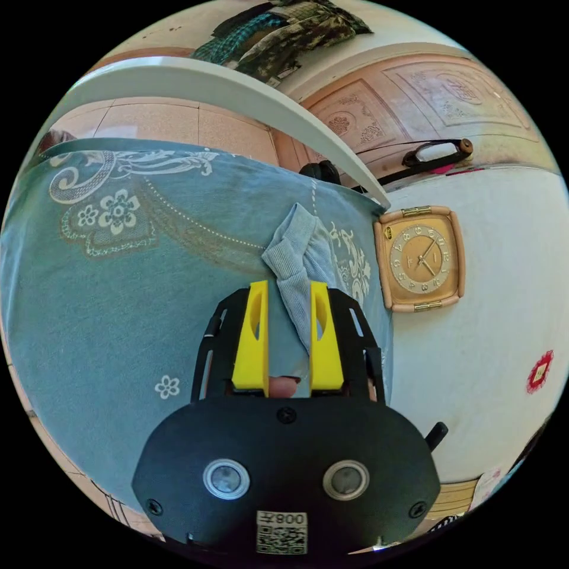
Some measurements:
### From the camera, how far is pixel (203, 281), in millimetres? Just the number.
141

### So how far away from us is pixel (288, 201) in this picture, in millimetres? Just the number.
241

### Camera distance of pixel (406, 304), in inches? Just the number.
24.5

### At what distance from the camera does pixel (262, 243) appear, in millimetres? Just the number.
197

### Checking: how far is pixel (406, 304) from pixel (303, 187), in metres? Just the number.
0.658

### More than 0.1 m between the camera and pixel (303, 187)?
yes

